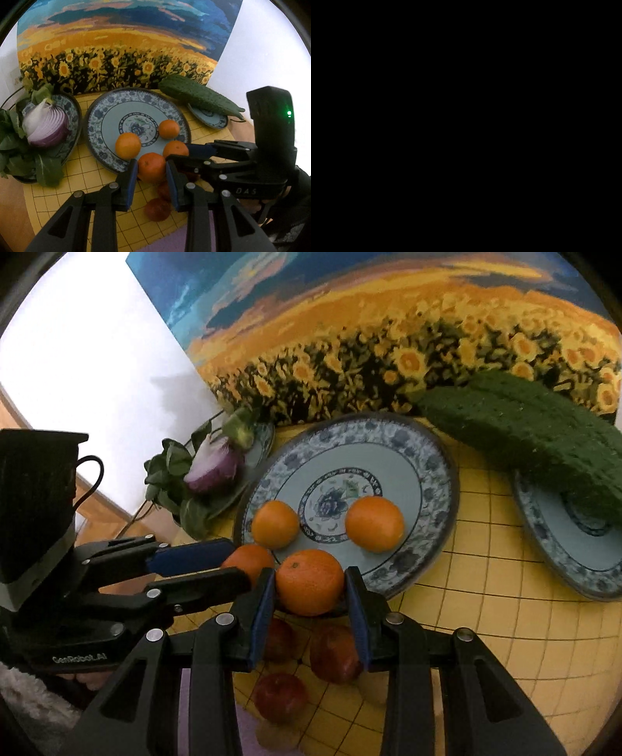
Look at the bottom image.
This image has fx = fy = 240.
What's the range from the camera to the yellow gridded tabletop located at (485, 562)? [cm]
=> 10.8 centimetres
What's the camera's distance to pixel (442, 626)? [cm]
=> 10.3 centimetres
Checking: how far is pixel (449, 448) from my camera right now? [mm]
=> 161 millimetres
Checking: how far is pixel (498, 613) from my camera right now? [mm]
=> 90 millimetres
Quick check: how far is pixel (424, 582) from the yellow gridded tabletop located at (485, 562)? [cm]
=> 3.9 centimetres
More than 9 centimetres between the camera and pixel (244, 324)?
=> yes
